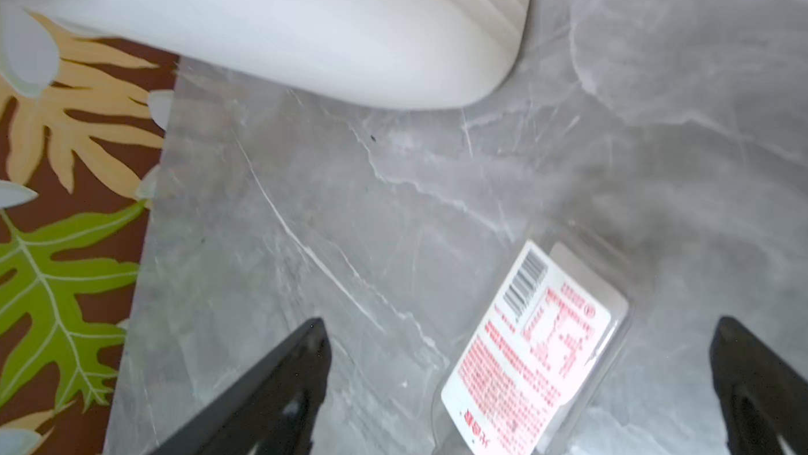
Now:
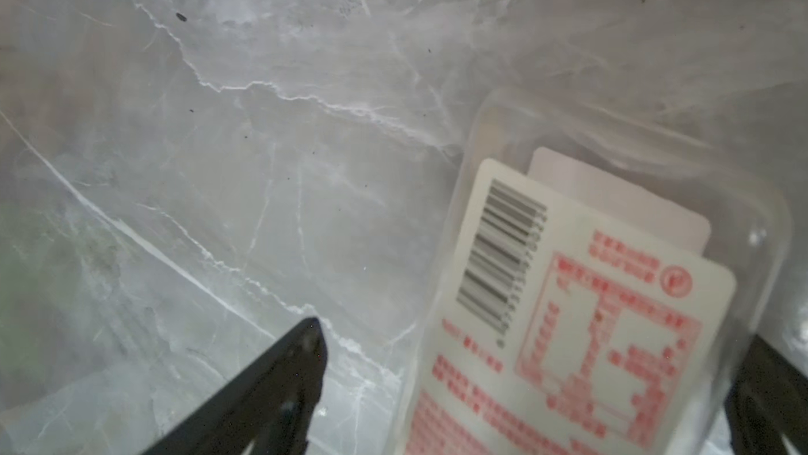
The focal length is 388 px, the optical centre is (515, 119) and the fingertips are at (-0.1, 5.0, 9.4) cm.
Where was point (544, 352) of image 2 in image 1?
[533, 328]
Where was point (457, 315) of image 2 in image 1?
[501, 304]
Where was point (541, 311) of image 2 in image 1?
[536, 310]
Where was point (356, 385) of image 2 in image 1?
[428, 366]
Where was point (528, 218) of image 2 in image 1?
[540, 270]
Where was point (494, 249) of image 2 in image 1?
[523, 279]
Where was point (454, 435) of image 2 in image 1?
[487, 357]
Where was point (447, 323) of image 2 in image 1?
[496, 307]
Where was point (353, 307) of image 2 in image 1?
[434, 317]
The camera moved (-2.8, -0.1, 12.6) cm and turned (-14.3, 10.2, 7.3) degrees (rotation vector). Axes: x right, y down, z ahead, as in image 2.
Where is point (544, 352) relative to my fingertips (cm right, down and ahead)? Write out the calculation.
Match in image 1: (533, 328)
Lens distortion: small, but non-square pixels can throw off triangulation
Estimated depth: about 7.7 cm
Right of the camera: about 0.6 cm
Down from the camera: about 4.3 cm
From the fingertips = (right, down, depth) - fingertips = (0.6, 4.3, 7.7) - (-0.1, 5.0, 9.4) = (0.7, -0.7, -1.7) cm
Between the fingers? maybe
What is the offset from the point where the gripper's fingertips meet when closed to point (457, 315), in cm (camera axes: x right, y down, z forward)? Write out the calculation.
Match in image 1: (501, 304)
Lens distortion: small, but non-square pixels can throw off triangulation
Estimated depth: about 8.5 cm
Right of the camera: about -1.3 cm
Down from the camera: about 4.0 cm
From the fingertips = (right, down, depth) - fingertips = (-1.3, 4.0, 8.5) - (-0.1, 5.0, 9.4) = (-1.2, -1.0, -0.9) cm
Between the fingers? maybe
